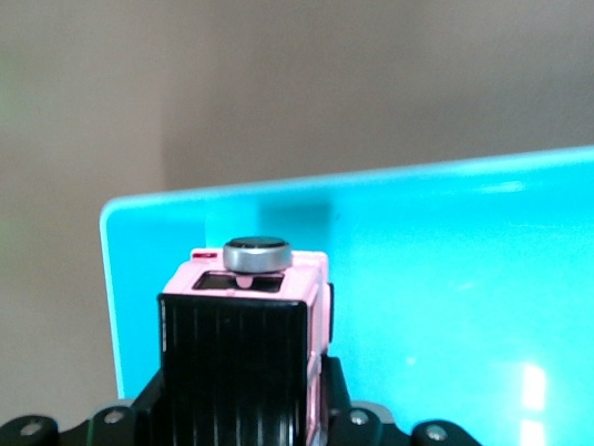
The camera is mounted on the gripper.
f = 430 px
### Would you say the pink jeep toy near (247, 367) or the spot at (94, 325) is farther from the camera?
the spot at (94, 325)

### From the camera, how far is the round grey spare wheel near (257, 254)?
132 mm

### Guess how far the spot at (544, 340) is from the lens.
270 mm

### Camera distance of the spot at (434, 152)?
284 mm

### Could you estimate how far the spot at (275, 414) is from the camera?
120 mm

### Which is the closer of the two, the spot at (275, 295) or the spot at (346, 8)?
the spot at (275, 295)

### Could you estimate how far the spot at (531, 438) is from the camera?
276 mm

